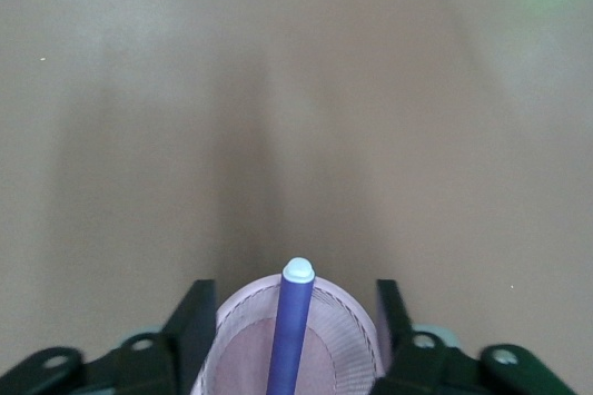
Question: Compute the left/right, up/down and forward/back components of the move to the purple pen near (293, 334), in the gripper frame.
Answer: Left 0.4 cm; down 3.8 cm; forward 4.2 cm.

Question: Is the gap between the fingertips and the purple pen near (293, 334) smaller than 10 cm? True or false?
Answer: True.

